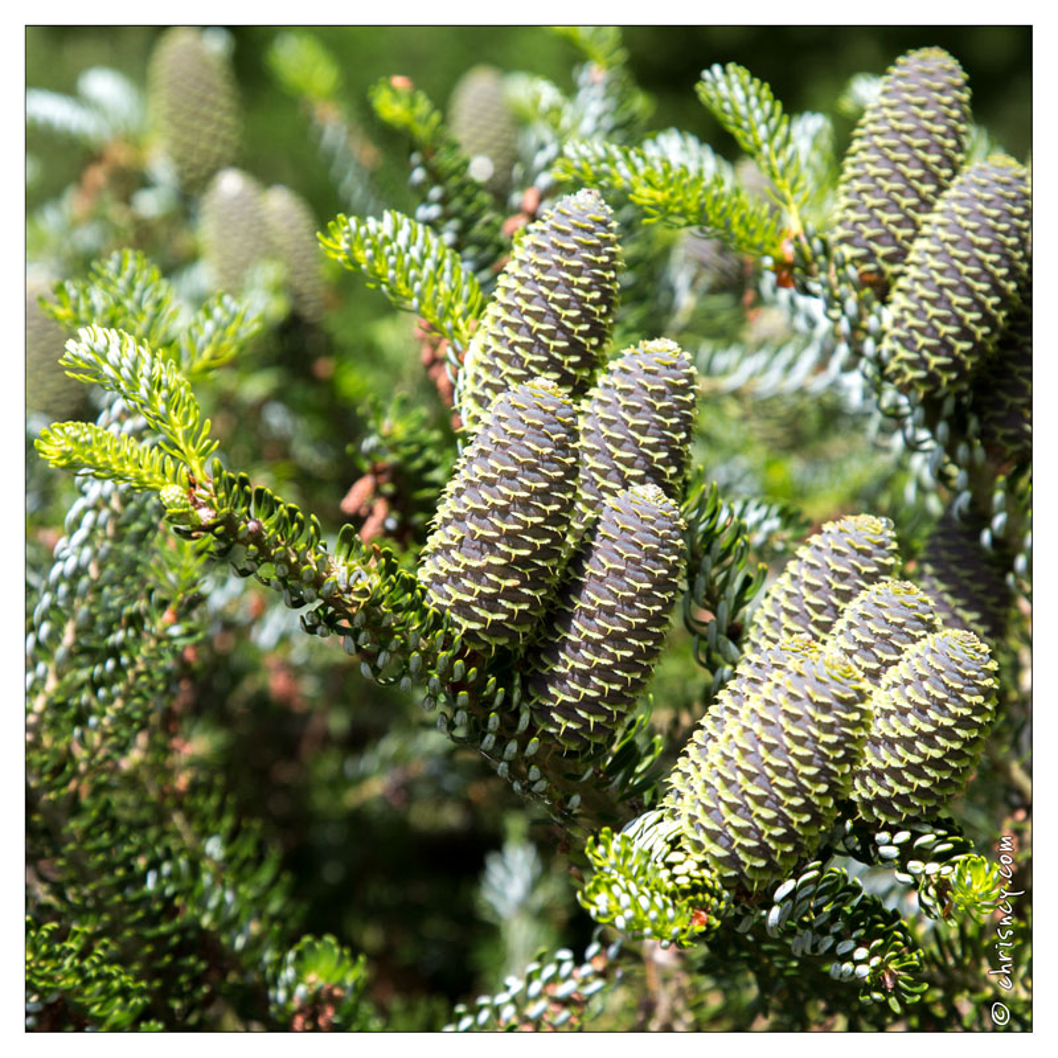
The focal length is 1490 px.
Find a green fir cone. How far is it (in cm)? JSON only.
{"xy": [505, 519], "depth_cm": 30.3}
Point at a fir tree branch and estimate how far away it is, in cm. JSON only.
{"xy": [409, 269], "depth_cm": 35.4}
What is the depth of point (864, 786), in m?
0.31
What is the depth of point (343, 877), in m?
0.51
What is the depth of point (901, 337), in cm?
36.8
